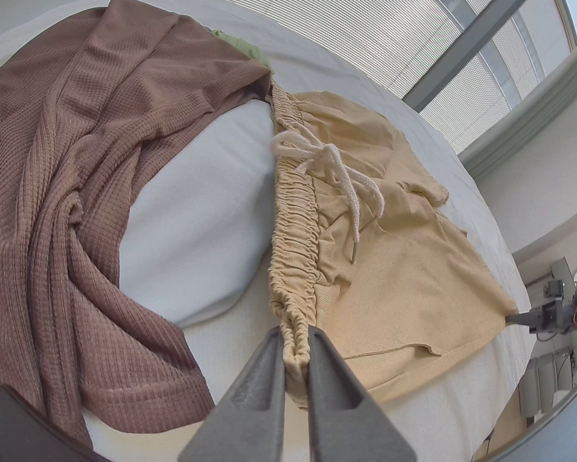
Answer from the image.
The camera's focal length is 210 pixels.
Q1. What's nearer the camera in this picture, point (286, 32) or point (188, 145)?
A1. point (188, 145)

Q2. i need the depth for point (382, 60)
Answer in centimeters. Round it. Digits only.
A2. 100

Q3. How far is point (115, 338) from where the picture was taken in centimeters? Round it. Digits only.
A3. 7

